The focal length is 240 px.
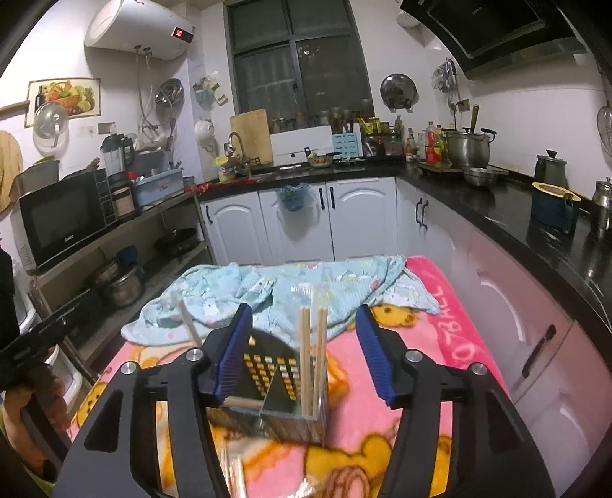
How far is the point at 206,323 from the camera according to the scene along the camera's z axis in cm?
47.3

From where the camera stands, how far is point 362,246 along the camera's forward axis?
4.741 feet

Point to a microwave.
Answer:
(61, 218)

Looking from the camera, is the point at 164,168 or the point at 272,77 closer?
the point at 164,168

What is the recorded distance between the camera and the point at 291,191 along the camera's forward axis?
1272mm

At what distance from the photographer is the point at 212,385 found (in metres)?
0.063

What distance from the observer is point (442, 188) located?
2.153ft

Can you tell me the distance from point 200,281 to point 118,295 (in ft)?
1.957

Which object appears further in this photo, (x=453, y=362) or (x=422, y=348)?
(x=422, y=348)

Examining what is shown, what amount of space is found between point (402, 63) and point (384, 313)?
192.0cm

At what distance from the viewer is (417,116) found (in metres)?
1.460

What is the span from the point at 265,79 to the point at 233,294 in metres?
2.015

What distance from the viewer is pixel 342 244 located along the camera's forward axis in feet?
4.791

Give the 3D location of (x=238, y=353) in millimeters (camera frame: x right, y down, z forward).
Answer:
(-27, 41, 87)

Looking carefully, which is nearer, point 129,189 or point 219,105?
point 129,189

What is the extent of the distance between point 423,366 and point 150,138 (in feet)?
6.256

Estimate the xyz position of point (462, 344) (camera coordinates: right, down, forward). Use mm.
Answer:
(277, 163, 320)

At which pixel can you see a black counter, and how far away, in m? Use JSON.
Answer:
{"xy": [497, 215], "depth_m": 0.393}

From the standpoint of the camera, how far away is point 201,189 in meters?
1.392
